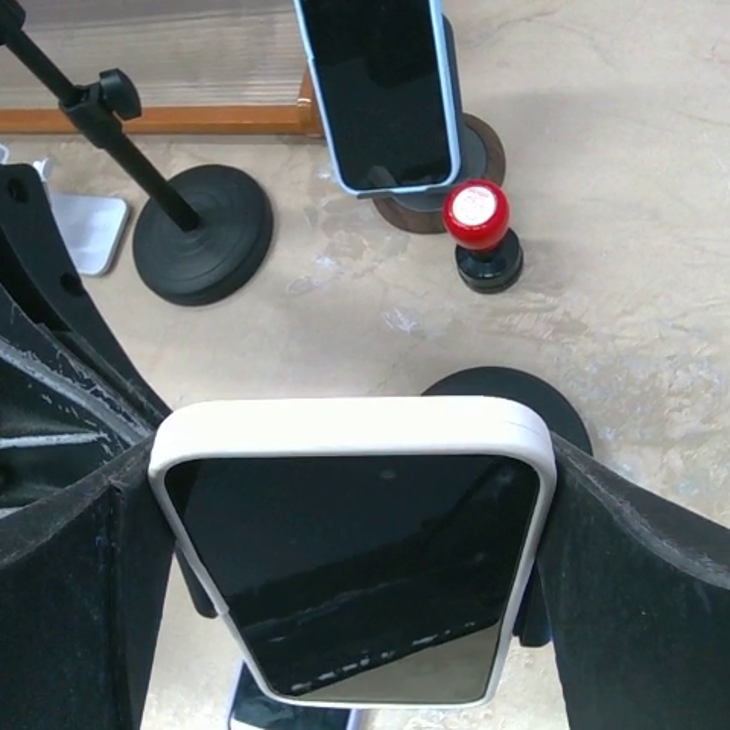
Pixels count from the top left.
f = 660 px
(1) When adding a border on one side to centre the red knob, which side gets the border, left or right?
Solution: right
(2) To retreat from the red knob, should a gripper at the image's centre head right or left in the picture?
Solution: left
